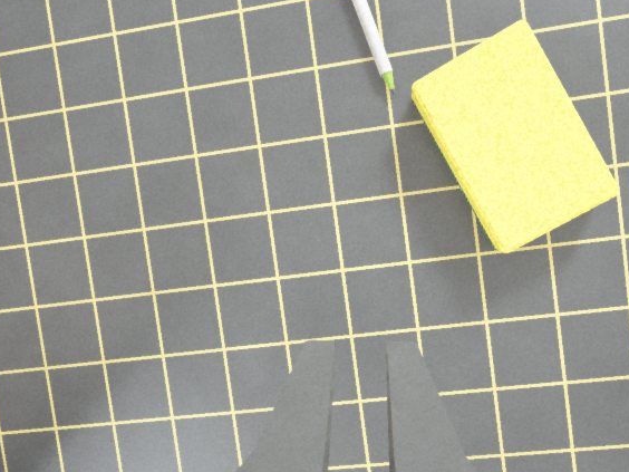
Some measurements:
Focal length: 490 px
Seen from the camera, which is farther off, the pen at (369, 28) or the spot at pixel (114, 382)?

I'd go with the spot at pixel (114, 382).

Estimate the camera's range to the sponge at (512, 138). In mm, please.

I'd say 266 millimetres.

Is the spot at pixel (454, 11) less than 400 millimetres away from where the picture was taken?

Yes

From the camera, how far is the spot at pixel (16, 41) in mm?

Somewhere near 353 millimetres.

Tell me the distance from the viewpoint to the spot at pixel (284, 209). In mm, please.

Roughly 323 millimetres from the viewpoint.

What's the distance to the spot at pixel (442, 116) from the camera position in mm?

273 millimetres, roughly.

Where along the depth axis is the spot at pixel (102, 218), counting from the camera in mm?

About 348 millimetres.

